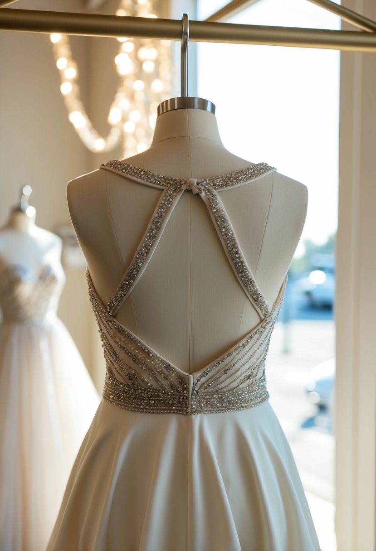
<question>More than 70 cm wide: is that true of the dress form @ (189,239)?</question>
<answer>no</answer>
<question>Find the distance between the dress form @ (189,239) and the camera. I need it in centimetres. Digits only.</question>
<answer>118.8</answer>
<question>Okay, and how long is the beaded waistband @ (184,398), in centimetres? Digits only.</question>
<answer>26.0</answer>
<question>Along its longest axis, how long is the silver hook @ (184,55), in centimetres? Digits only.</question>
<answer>13.2</answer>
